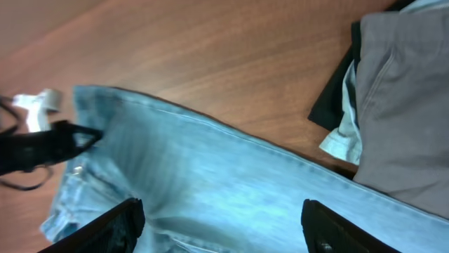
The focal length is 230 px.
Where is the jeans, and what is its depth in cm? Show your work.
Pixel: (222, 186)
Edge pixels: (68, 162), (411, 207)
Apparent span = sqrt((411 - 68)^2 + (207 - 162)^2) = 346 px
Actual span: about 62.4 cm
Depth = focal length * actual span / apparent span = 230 * 62.4 / 346 = 41.5 cm
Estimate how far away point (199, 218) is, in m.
0.40
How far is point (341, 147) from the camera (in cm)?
31.0
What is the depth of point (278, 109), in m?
0.36
